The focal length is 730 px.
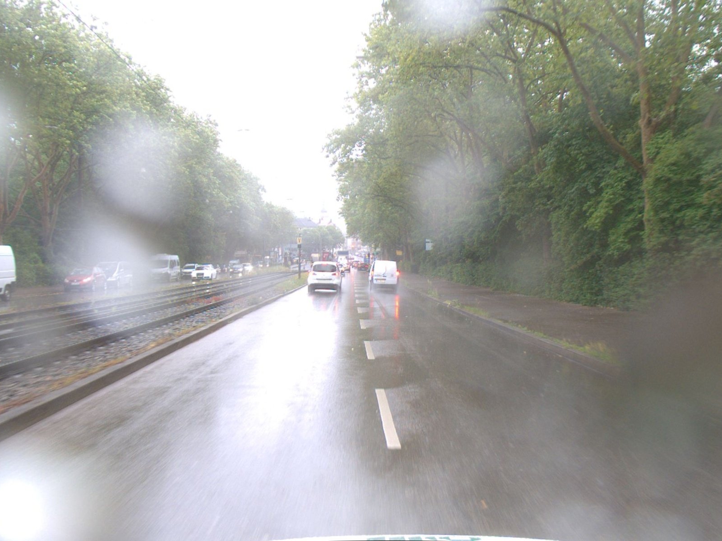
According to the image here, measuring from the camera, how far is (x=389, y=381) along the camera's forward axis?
383 inches

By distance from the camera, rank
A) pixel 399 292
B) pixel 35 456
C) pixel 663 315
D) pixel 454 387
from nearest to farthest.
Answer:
1. pixel 35 456
2. pixel 454 387
3. pixel 663 315
4. pixel 399 292

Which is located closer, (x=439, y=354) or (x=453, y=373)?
(x=453, y=373)

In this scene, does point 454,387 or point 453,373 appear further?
point 453,373

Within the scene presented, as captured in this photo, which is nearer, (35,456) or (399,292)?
(35,456)

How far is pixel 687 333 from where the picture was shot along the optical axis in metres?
14.6

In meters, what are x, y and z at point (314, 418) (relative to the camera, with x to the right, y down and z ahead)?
(-0.46, 1.40, 7.26)

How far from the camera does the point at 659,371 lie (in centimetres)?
994

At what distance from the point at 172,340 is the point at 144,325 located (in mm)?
5680

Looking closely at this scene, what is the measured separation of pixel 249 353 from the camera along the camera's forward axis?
12850 mm

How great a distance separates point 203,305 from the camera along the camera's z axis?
26.0 metres

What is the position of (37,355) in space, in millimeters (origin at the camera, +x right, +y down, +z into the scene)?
(-5297, 1335, 12143)

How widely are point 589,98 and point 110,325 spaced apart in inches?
543

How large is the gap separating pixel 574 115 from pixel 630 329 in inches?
373

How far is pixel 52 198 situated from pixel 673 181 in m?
53.5

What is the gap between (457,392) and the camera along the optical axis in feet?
29.4

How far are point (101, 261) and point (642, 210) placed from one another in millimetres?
53722

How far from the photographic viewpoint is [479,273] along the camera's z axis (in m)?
46.9

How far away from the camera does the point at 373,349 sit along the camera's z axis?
13442 millimetres

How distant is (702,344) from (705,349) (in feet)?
2.04

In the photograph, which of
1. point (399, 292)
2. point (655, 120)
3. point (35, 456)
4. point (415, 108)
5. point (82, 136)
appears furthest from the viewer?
point (82, 136)

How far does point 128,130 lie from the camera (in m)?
47.7

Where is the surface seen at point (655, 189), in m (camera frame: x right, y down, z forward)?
(7.37, -1.93, 17.95)
